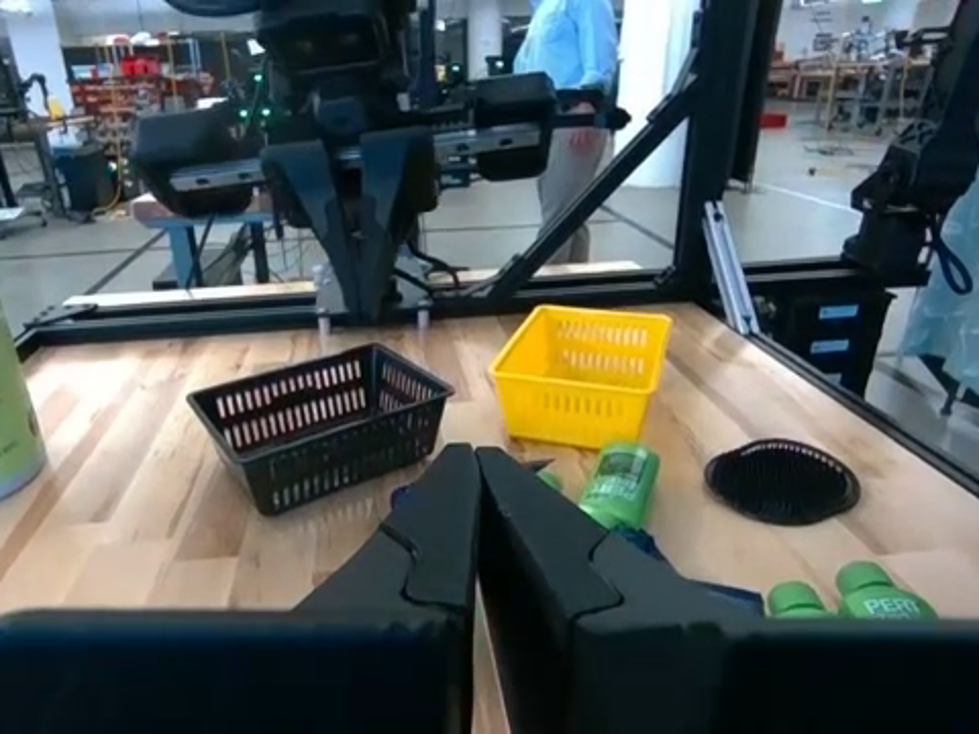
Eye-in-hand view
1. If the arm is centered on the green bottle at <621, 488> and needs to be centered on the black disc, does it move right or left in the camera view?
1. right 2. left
1
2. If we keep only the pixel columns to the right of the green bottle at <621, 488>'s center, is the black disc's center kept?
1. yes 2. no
1
